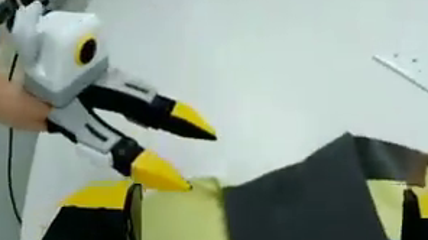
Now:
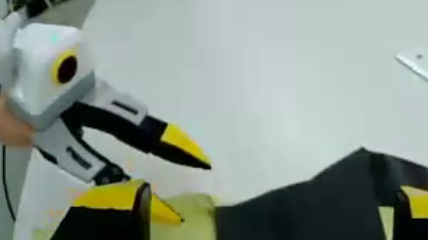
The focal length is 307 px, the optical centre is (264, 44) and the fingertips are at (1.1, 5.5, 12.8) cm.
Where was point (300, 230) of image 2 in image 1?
[299, 208]
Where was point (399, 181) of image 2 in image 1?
[382, 159]
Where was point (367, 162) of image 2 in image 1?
[352, 145]
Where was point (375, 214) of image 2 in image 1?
[365, 191]
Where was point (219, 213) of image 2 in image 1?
[225, 192]
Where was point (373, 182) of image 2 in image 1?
[359, 162]
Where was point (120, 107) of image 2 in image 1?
[132, 88]
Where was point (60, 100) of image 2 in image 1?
[79, 79]
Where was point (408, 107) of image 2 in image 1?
[386, 98]
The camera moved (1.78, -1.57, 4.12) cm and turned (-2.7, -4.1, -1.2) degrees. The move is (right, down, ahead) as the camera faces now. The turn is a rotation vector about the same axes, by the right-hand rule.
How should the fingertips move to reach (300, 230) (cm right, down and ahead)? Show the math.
Match in image 1: (299, 208)
Lens distortion: too large to triangulate
Depth by eye ≈ 21.5 cm
Right of the camera ≈ 2.9 cm
Down from the camera ≈ 15.1 cm
Offset = (right, down, depth) − fingertips = (2.9, 15.1, 21.5) − (1.1, 5.5, 12.8) = (1.8, 9.6, 8.7) cm
Is that point where the fingertips would close? no
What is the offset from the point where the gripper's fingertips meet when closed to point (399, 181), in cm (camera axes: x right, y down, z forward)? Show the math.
Match in image 1: (382, 159)
Lens distortion: too large to triangulate
Depth by eye ≈ 23.1 cm
Right of the camera ≈ 11.9 cm
Down from the camera ≈ 12.0 cm
Offset = (right, down, depth) − fingertips = (11.9, 12.0, 23.1) − (1.1, 5.5, 12.8) = (10.8, 6.5, 10.3) cm
Is that point where the fingertips would close? no
